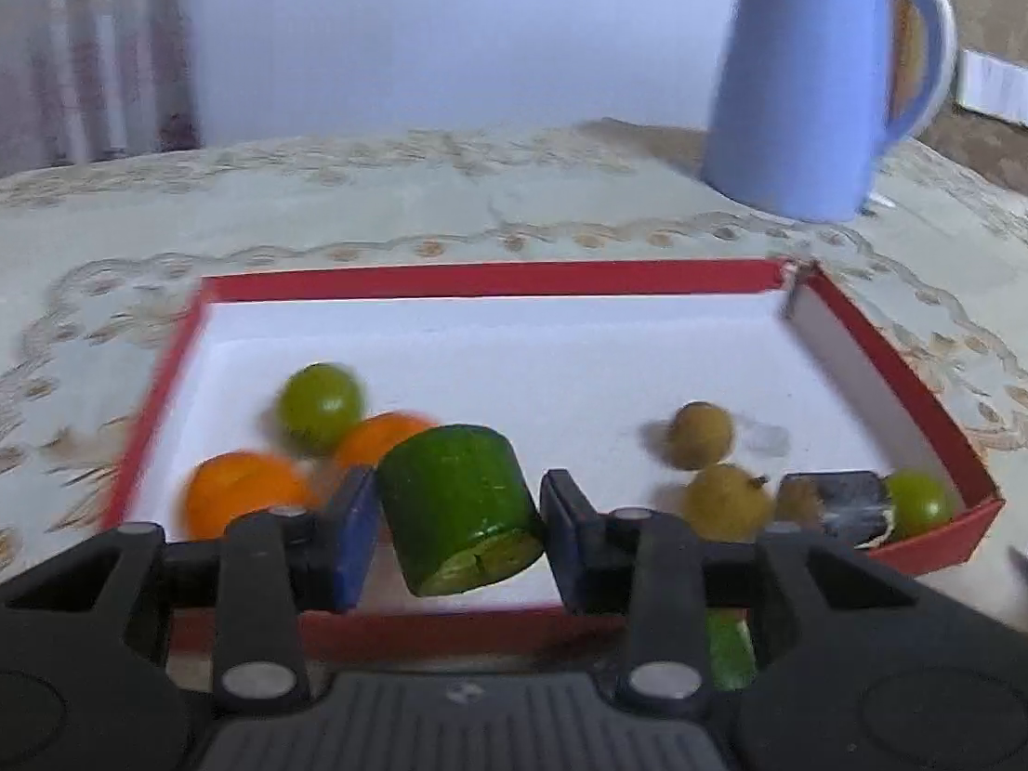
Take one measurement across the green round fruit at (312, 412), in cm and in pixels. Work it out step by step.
Physical span: about 3.3 cm
Opposite edges: (290, 438), (349, 371)
Span in pixels = sqrt((349 - 290)^2 + (438 - 371)^2) = 89 px
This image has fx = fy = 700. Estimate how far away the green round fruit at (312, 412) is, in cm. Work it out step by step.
Distance from the camera = focal length * physical span / span in pixels = 700 * 3.3 / 89 = 26.0 cm
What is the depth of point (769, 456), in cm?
26.7
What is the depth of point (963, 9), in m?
0.75
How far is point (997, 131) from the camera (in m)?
0.82
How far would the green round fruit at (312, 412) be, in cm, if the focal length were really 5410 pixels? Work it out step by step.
Distance from the camera = focal length * physical span / span in pixels = 5410 * 3.3 / 89 = 200.6 cm
